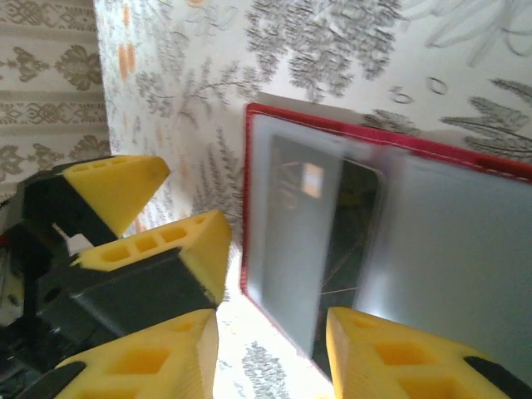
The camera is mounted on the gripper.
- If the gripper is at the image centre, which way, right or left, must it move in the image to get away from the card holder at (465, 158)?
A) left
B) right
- A
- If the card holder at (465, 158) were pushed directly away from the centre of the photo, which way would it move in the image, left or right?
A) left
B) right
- B
